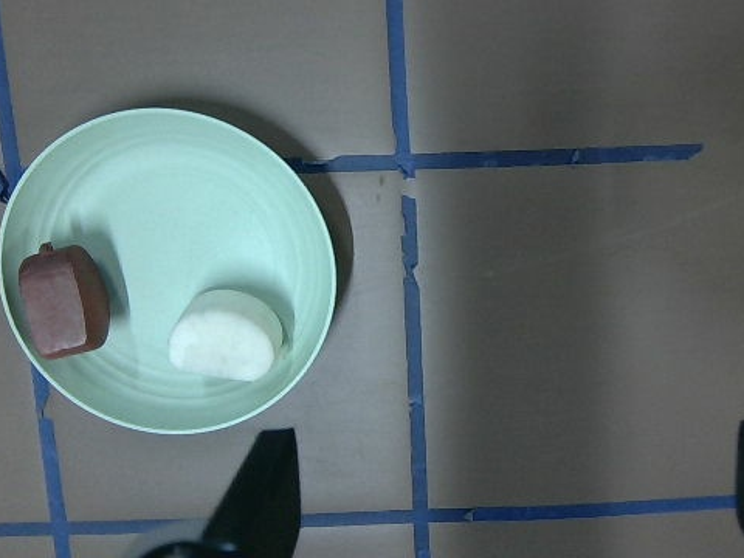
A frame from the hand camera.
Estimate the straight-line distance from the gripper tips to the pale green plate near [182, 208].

34.0 cm.

